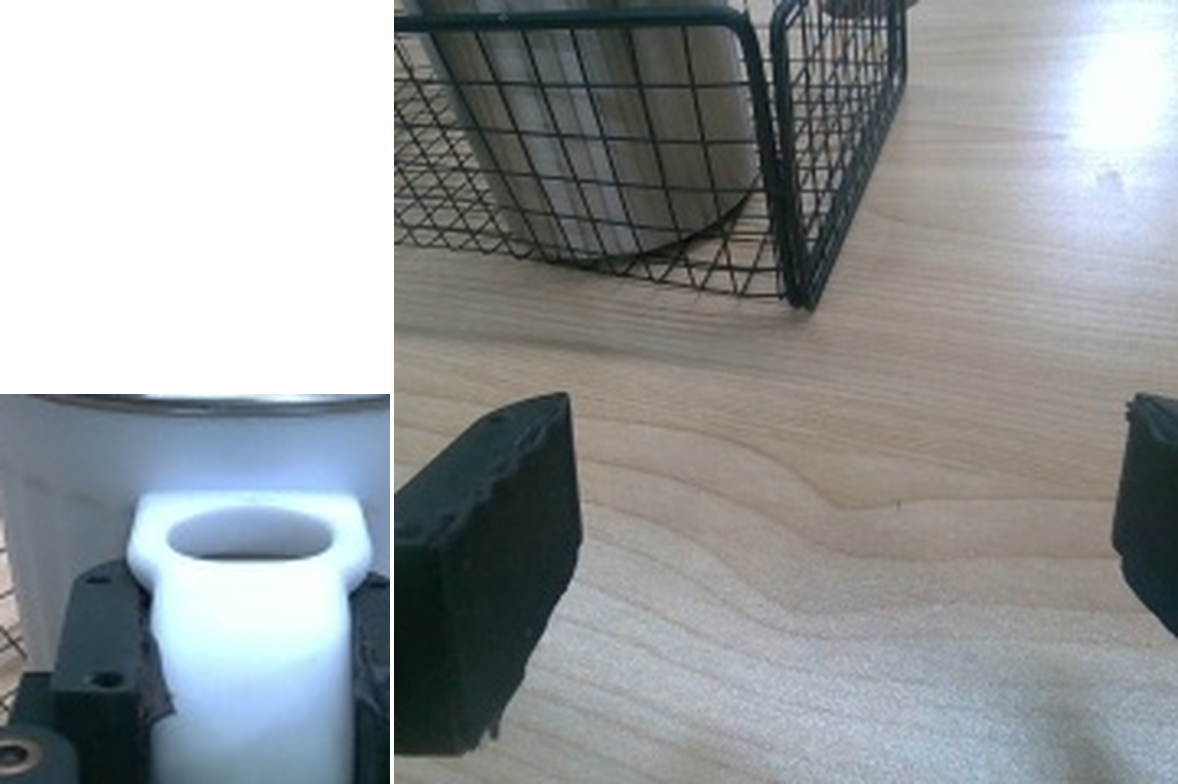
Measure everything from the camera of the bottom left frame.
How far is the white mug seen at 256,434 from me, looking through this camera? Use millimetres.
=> 103 millimetres
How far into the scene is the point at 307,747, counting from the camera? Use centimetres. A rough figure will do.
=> 8 centimetres
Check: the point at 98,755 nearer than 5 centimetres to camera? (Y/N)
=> N
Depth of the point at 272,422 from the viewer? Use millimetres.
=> 103 millimetres
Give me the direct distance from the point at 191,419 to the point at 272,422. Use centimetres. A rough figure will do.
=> 1 centimetre
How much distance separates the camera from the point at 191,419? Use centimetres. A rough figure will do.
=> 10 centimetres
